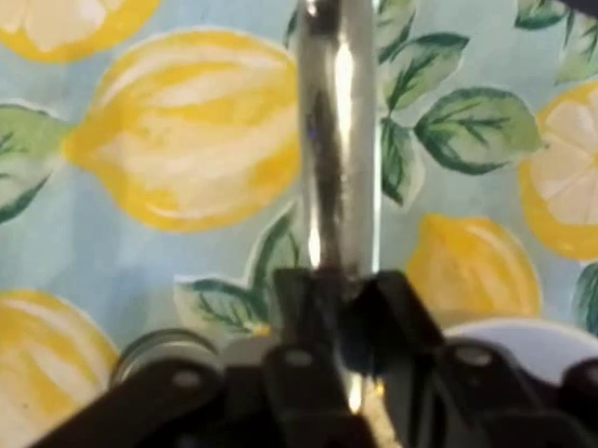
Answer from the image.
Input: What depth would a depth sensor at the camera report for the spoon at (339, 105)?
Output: About 16.1 cm.
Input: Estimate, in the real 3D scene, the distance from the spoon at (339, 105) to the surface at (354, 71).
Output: About 0.7 cm apart.
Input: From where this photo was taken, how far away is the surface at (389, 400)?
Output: It's roughly 15.2 cm from the lens.
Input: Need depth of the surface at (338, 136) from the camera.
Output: Looks like 16.3 cm.
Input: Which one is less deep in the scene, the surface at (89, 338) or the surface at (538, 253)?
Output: The surface at (89, 338) is in front.
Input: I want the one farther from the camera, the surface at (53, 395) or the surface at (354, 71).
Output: The farther one is the surface at (53, 395).
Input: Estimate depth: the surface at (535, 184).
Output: 32.7 cm from the camera.
